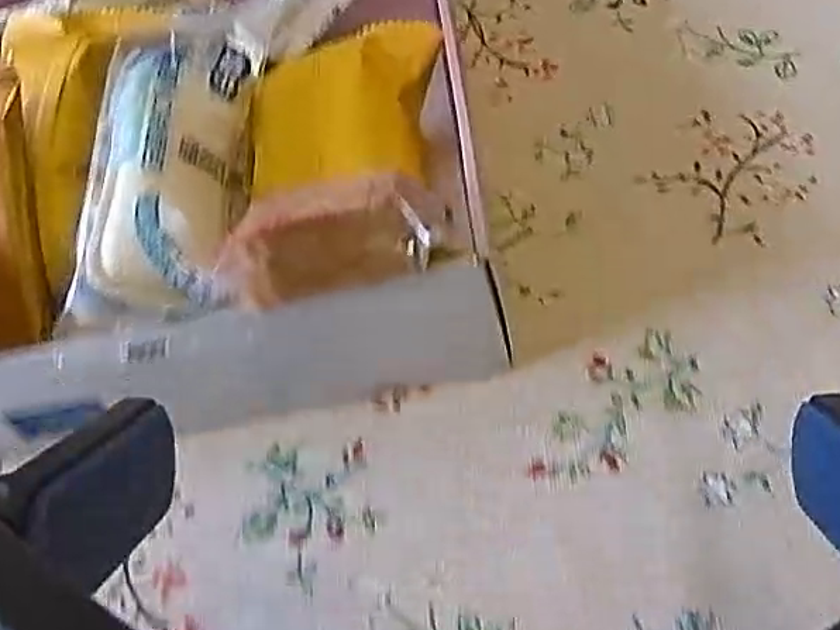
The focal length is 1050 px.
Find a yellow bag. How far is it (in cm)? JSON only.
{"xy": [337, 114], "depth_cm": 29.0}
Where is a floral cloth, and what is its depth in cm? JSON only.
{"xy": [823, 140], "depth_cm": 30.7}
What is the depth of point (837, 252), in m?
0.276
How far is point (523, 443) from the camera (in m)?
0.256
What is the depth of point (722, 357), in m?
0.262
